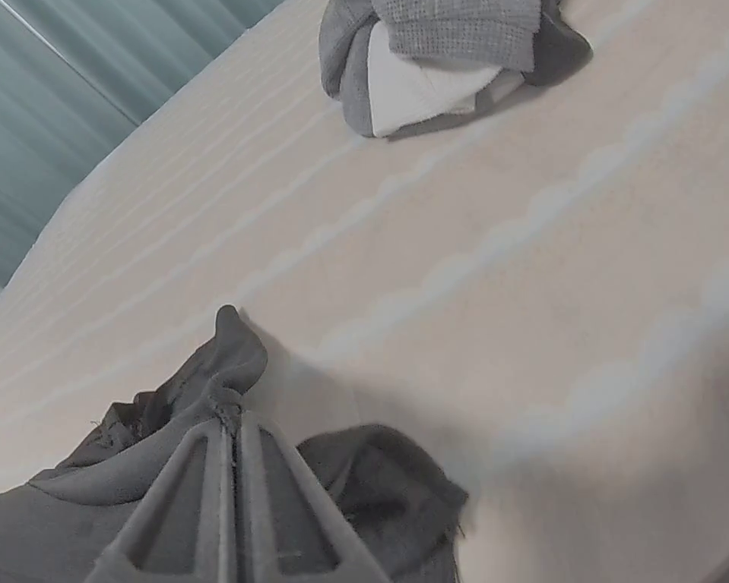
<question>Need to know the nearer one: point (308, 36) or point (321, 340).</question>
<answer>point (321, 340)</answer>
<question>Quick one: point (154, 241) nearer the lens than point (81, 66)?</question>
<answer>yes</answer>
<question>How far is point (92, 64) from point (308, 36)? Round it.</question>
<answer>111 cm</answer>
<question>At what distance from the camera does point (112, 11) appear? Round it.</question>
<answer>92 cm</answer>
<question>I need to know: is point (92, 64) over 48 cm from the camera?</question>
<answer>yes</answer>
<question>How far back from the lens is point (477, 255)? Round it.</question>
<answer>19 cm</answer>
